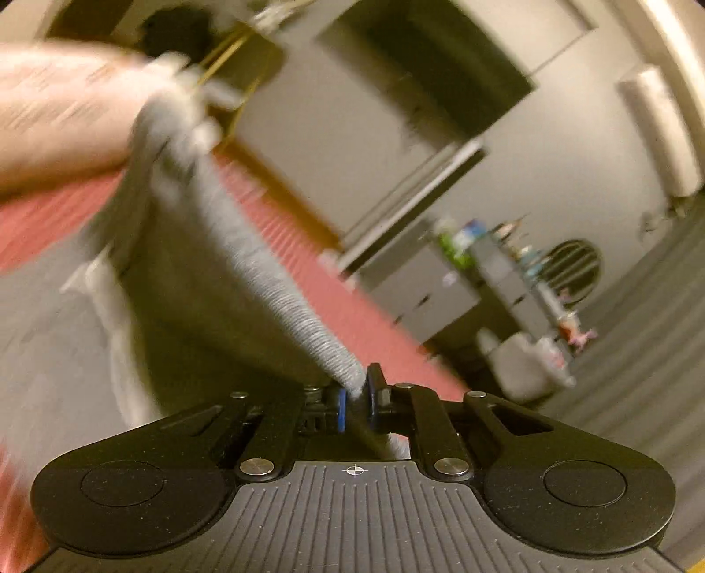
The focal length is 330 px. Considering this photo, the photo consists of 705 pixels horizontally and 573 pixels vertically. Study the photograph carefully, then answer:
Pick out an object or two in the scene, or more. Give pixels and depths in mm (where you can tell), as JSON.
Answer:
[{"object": "blurred bare forearm", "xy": [57, 115]}, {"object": "pants", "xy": [212, 273]}, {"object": "grey cabinet", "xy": [423, 282], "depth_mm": 1690}, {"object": "dark flat television", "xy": [441, 66], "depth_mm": 1539}, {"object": "pink bedspread", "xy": [384, 326]}]

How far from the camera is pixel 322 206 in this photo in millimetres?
2043

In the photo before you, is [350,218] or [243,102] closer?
[243,102]

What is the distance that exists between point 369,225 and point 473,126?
88.7 centimetres

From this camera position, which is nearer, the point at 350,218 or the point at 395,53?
the point at 395,53

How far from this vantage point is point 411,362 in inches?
25.20

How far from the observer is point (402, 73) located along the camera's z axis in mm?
1605

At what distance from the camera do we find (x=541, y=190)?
5.828ft

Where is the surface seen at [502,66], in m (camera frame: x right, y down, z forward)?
(0.864, -1.340, 1.469)

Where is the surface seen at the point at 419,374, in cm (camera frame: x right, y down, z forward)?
(12.5, 15.5, 63.1)

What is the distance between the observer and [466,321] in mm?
1806

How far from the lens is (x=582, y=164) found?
5.396 ft

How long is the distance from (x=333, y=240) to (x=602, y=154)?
1.909 m

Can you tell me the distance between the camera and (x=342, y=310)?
574 millimetres

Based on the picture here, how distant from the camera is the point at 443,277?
1667 mm

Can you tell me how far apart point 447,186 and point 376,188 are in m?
0.498

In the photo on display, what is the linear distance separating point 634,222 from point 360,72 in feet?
7.014
